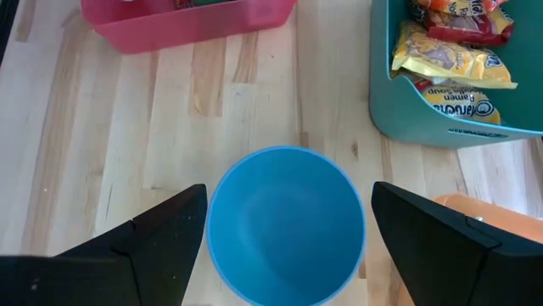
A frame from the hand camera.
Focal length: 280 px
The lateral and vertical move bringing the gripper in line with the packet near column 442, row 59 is 18.3 centimeters right and 4.3 centimeters up.
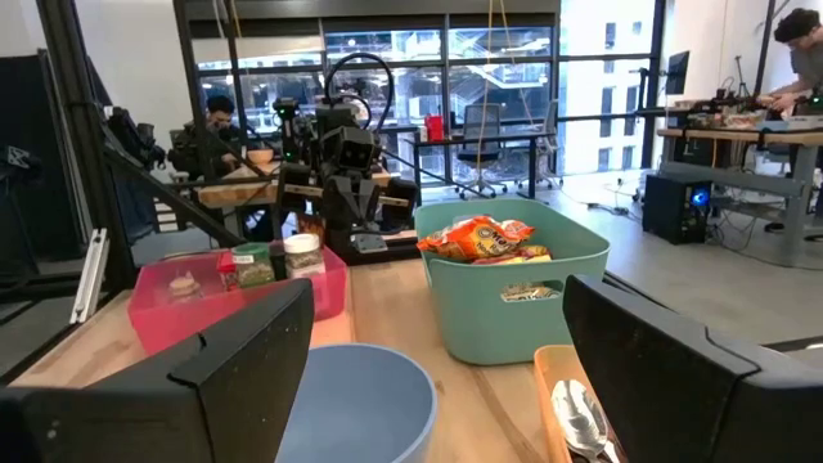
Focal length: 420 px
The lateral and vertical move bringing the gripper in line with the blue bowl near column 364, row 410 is 4.7 centimeters left and 20.4 centimeters down.
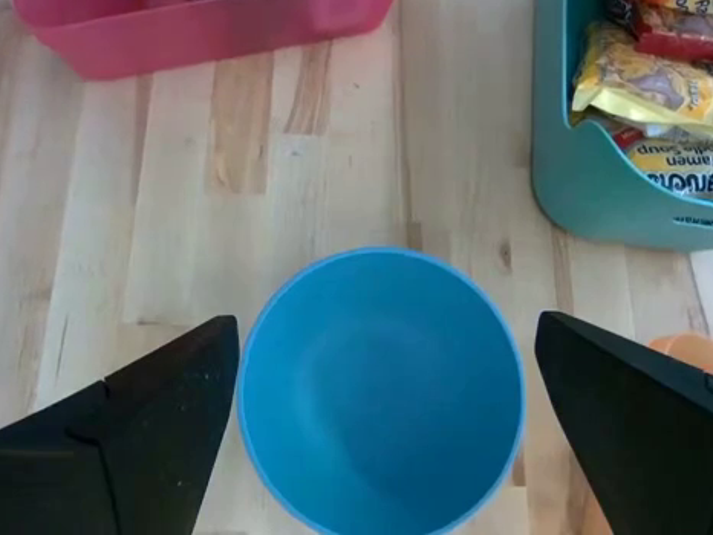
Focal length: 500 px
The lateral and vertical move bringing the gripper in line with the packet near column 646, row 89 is 17.4 centimeters right and 4.5 centimeters up.
